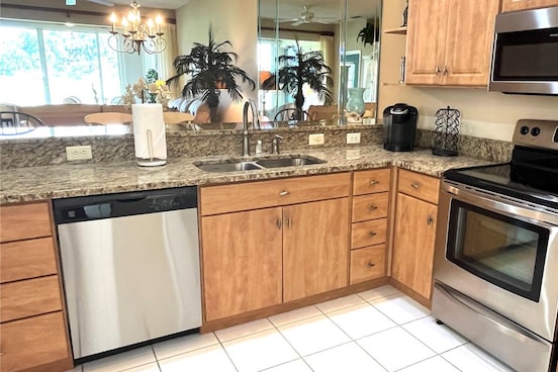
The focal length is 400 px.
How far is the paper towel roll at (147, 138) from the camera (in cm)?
213.7
